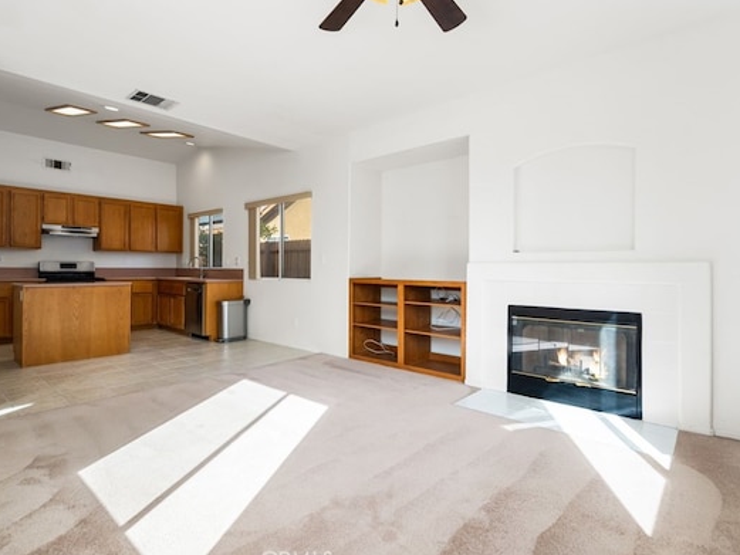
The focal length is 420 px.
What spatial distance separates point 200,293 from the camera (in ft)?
20.9

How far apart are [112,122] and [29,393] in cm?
351

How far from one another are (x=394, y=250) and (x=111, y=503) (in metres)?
4.06

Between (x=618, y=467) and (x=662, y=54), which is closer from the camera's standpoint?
(x=618, y=467)

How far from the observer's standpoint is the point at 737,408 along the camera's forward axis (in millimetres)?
2878

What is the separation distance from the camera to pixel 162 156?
7.70m

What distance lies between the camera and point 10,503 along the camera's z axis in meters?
1.92

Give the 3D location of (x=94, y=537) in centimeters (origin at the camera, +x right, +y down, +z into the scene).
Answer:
(-113, 106, 170)

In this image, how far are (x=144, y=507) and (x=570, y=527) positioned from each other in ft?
6.24

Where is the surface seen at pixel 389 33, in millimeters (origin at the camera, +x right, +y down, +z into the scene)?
(140, -1783, 3028)

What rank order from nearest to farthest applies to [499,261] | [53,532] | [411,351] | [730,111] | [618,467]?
[53,532] → [618,467] → [730,111] → [499,261] → [411,351]

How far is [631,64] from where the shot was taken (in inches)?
126

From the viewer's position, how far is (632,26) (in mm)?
2947

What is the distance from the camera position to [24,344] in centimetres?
439

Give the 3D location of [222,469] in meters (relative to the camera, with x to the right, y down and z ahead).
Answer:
(-0.82, 1.05, 2.30)

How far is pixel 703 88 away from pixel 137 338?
7232 millimetres

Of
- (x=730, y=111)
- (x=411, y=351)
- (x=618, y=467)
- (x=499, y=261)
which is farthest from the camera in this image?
(x=411, y=351)

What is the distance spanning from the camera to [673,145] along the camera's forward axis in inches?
120

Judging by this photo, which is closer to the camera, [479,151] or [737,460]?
[737,460]

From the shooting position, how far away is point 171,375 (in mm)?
4221

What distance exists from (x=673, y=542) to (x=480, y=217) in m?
2.79

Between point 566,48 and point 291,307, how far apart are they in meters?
4.35

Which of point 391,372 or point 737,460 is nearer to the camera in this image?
point 737,460
